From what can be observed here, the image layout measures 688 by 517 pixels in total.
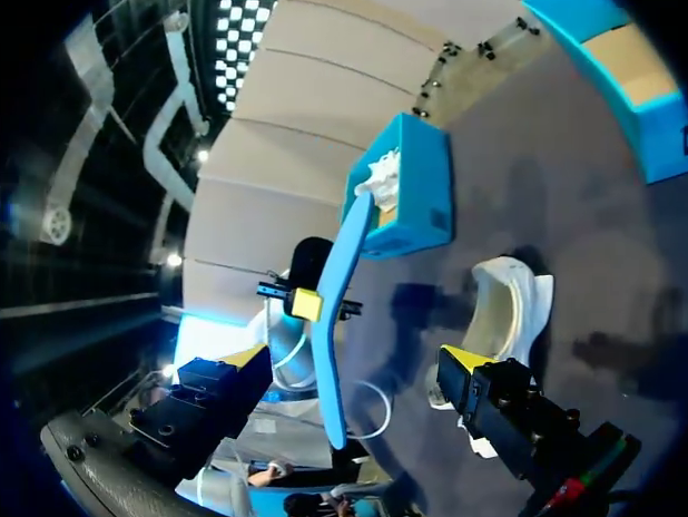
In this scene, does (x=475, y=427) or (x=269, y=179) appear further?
(x=269, y=179)

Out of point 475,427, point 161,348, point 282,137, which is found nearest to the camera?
point 475,427

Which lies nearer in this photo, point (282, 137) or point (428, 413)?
point (428, 413)

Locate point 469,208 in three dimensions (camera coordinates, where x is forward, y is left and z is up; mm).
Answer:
(417, -251, 101)

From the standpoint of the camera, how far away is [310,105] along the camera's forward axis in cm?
191.6

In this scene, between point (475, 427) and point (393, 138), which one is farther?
point (393, 138)

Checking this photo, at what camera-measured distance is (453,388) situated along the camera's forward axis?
3.54 inches

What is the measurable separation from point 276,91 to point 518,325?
2458 mm

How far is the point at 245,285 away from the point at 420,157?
1741mm

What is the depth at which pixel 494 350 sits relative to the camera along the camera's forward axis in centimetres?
27.3

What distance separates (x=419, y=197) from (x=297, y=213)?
59.91 inches

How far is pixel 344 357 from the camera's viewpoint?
2.988 ft

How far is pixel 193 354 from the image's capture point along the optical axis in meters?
1.458

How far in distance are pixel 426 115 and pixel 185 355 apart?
3134 mm

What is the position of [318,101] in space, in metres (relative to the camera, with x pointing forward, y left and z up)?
(1.917, 0.262, 1.526)

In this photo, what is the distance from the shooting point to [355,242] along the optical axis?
0.608 feet

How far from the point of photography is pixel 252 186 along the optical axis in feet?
5.641

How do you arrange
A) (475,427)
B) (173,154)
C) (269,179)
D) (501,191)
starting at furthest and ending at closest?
(173,154)
(269,179)
(501,191)
(475,427)

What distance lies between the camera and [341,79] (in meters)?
1.826

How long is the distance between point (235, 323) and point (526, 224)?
202.2cm

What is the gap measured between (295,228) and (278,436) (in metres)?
1.480

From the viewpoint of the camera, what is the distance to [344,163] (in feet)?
6.876

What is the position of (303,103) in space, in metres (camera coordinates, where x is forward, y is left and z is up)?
(1.892, 0.411, 1.503)
